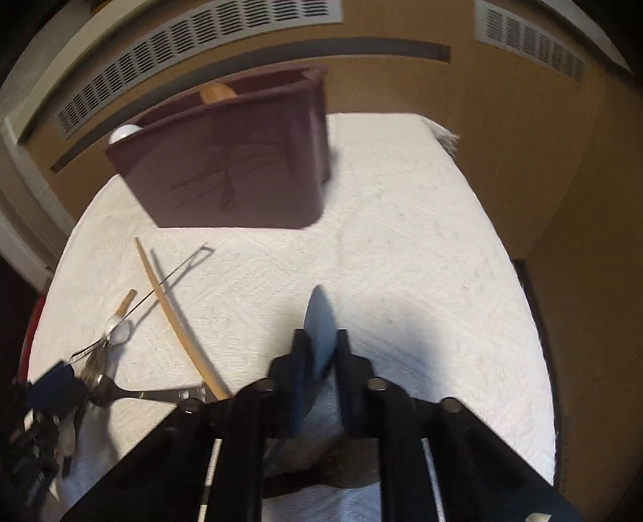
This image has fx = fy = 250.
1. The spot at [305, 359] is it farther from camera than the spot at [188, 147]? Return a boolean.
false
2. The spot at [228, 382] is it farther from camera than the spot at [426, 174]? Return a boolean.
false
3. The spot at [193, 219] is it farther from camera than the spot at [392, 69]? Return a boolean.
false
4. If you measured straight from the spot at [228, 382] to the spot at [426, 174] with a ruler, what would you get? [cm]
23.4 cm
5. Let me know the depth of the spot at [182, 221]. [cm]
19.7 cm
6. what is distance between the spot at [305, 359] and the spot at [392, 69]
[cm]
37.0 cm
7. From the spot at [193, 219], how far is the spot at [182, 221]? [cm]
1.7 cm
